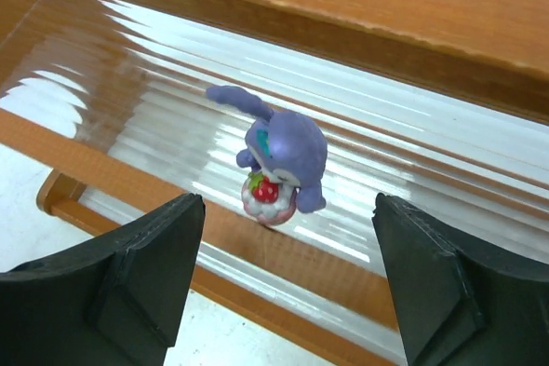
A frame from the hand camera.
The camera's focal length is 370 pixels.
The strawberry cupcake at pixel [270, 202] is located 20 mm from the end effector's fingertips.
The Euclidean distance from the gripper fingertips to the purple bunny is 18 mm.
